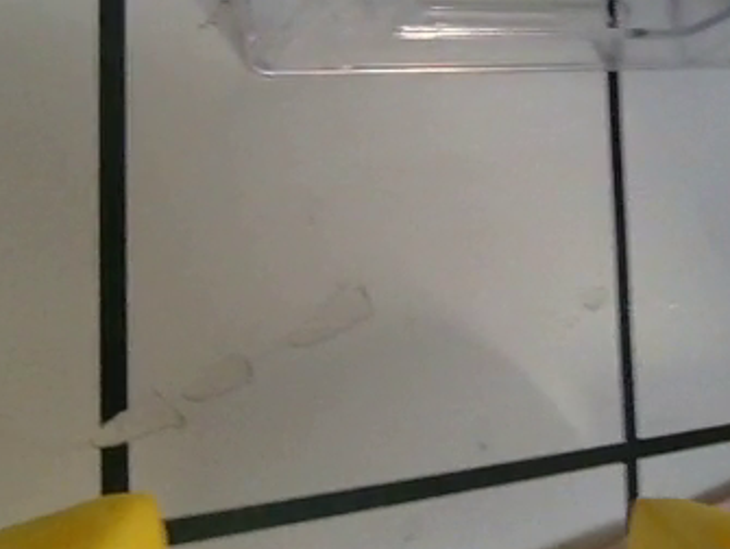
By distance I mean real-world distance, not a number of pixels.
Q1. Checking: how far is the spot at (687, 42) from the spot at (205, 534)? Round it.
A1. Around 14 centimeters, point to point.

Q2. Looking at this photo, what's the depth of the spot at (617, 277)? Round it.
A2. 17 centimeters or so.

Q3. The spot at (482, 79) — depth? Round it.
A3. I'd estimate 15 centimeters.

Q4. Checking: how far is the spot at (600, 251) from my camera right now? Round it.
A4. Around 17 centimeters.

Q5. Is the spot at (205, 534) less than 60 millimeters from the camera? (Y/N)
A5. N

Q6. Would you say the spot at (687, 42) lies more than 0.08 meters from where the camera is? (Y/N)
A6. Y

